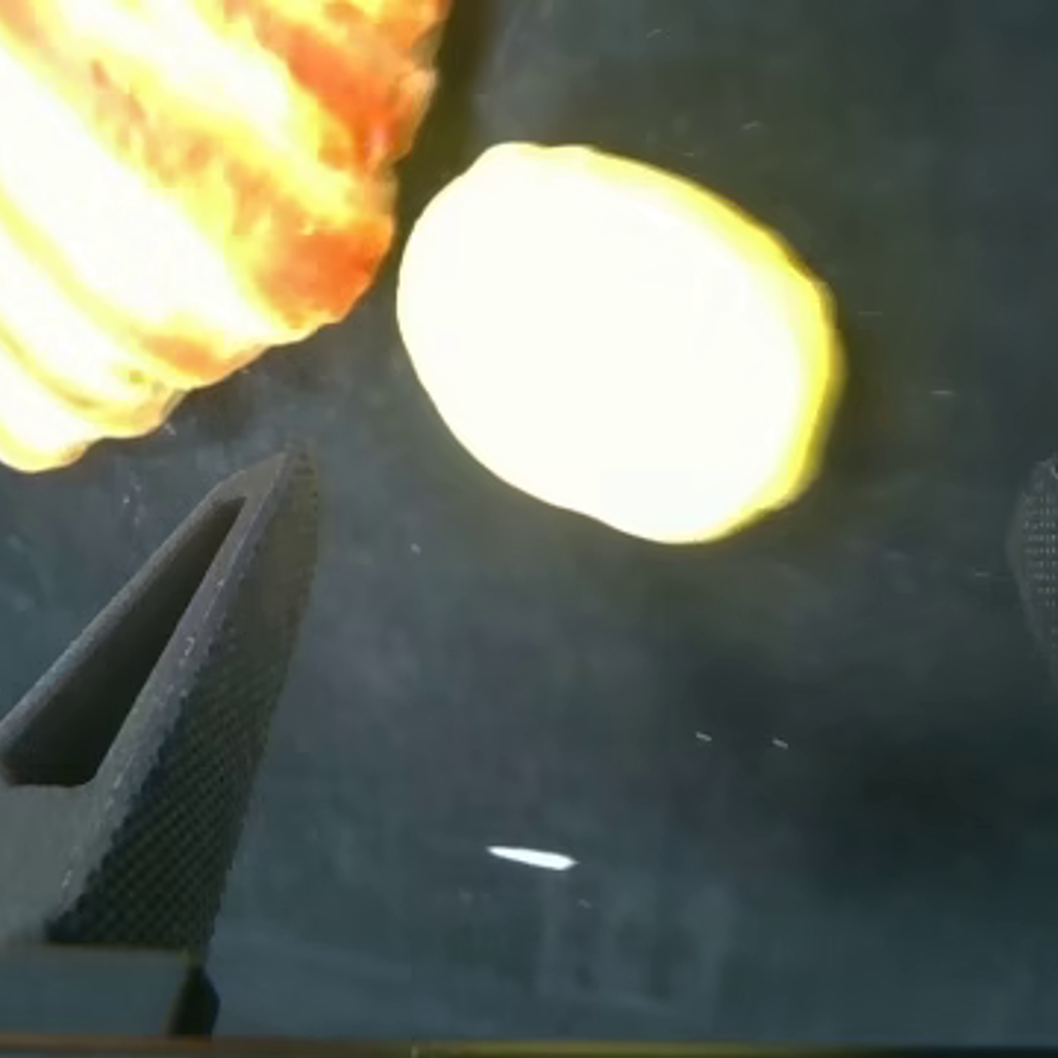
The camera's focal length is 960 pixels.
(1) To centre the golden striped croissant, which direction would be counterproductive to pan, left or right?
[A] right
[B] left
Solution: [A]
(2) Splitting the image down the middle, would the left piece hold less or more of the golden striped croissant than the right piece?
[A] more
[B] less
Solution: [A]
